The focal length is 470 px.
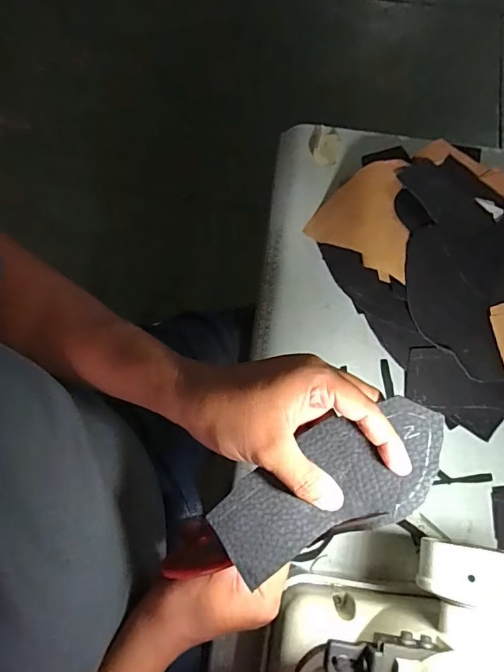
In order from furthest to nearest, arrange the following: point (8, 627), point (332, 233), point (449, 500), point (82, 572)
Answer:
point (332, 233), point (449, 500), point (82, 572), point (8, 627)

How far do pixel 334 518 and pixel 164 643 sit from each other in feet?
0.520

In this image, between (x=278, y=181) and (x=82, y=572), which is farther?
(x=278, y=181)

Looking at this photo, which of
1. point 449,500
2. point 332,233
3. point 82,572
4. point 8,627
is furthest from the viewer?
point 332,233

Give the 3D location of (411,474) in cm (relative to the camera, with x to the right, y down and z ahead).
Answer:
(10.9, 9.8, 32.5)

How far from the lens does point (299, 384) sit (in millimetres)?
311

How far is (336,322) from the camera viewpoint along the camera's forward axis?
59.9 centimetres

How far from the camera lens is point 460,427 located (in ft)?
1.868

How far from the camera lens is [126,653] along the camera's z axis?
333mm

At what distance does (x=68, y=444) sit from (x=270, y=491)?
0.147m

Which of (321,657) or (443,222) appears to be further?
(443,222)

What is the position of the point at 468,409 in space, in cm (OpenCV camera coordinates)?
(25.7, 9.3, 57.1)

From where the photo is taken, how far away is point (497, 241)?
0.592m

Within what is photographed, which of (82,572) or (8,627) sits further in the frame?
(82,572)

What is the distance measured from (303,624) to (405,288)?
381mm

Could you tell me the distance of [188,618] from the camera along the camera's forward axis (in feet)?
1.094

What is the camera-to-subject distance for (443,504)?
53.6cm

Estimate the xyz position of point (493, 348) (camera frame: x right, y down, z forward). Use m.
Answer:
(0.279, 0.019, 0.562)

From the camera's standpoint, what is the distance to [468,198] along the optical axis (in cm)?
61.2

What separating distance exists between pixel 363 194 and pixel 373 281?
0.112 metres

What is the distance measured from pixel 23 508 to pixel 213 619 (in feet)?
0.534

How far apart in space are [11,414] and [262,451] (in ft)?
0.529

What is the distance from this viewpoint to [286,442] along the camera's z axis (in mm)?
305
